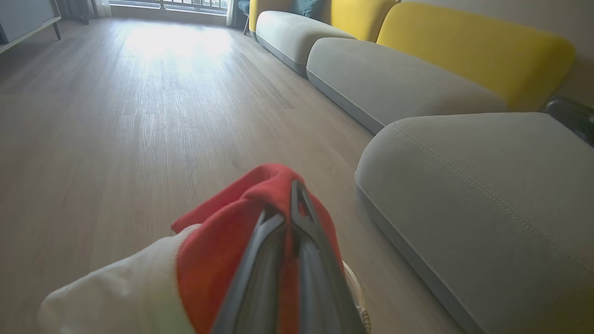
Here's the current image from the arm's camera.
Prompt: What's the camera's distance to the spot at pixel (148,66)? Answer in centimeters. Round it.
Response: about 155 cm

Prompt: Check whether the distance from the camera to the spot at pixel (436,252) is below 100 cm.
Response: yes

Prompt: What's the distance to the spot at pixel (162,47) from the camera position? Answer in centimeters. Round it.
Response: about 196 cm

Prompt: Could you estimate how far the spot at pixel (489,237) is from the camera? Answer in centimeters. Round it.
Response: about 42 cm

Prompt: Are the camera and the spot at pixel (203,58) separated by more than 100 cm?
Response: yes

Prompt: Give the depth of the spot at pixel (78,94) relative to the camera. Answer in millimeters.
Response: about 1118 mm

